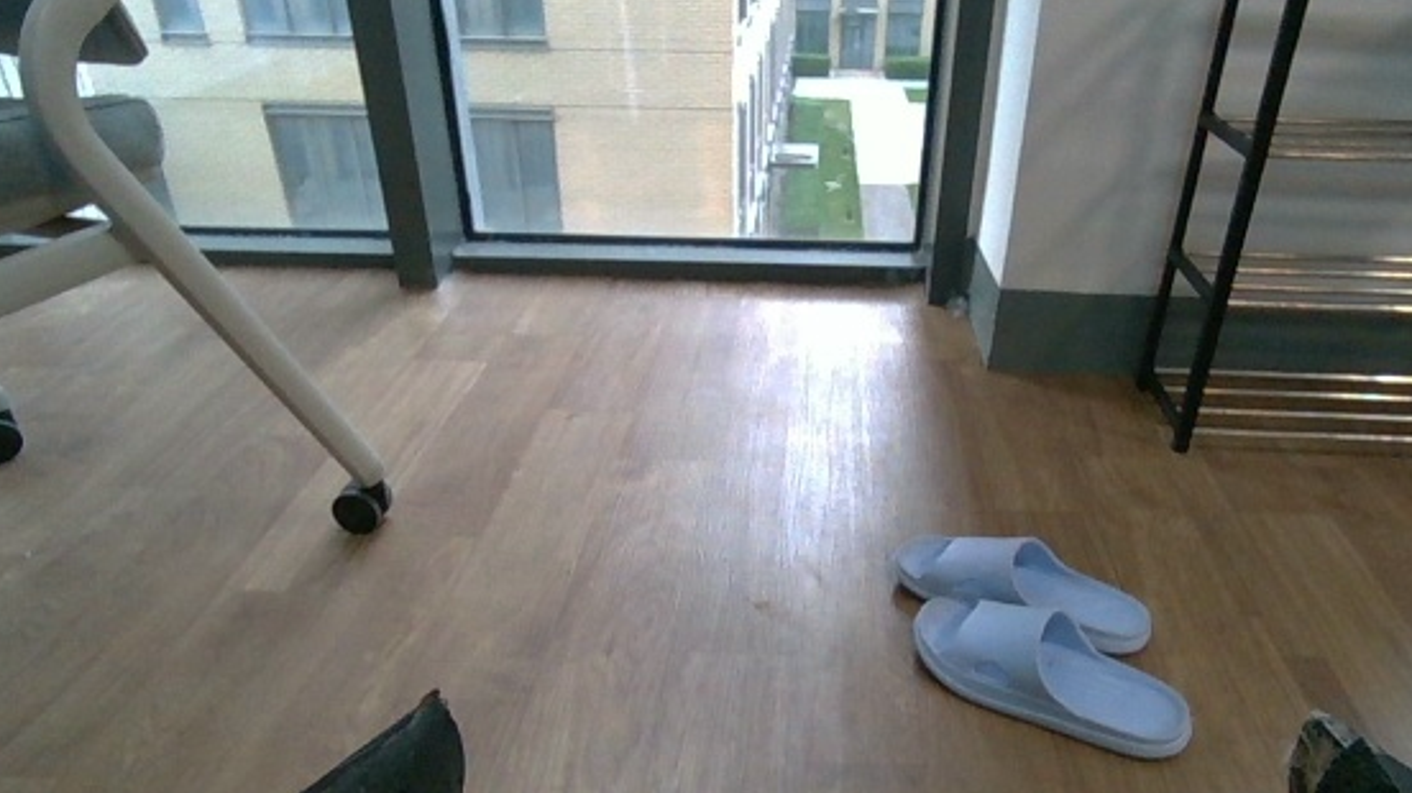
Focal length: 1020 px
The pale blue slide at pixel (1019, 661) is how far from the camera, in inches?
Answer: Around 32in.
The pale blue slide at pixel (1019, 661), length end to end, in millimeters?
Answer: 229mm.
